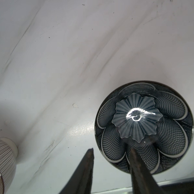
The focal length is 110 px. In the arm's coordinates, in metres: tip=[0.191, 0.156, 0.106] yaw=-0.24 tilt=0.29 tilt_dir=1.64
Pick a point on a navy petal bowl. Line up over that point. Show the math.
Navy petal bowl: at (144, 122)
Going straight down, the gripper lands at: (113, 117)
Gap right in the picture: about 0.050 m
Gap up in the picture: about -0.010 m
Picture right, in the arm's axes = (cos(yaw), sin(yaw)) = (cos(-0.24), sin(-0.24)) = (0.971, -0.238)
Picture up, in the arm's axes = (-sin(yaw), cos(yaw)) = (0.238, 0.971)
Move = gap right * picture right + gap up * picture up = 0.050 * (0.971, -0.238) + (-0.010) * (0.238, 0.971) = (0.046, -0.022) m
Goal = tip + move = (0.191, 0.156) + (0.046, -0.022) = (0.237, 0.134) m
Length of the move = sqrt(0.046^2 + (-0.022)^2) = 0.051 m
Lined up before the move (within 0.02 m)? 0.051 >= 0.02, so no
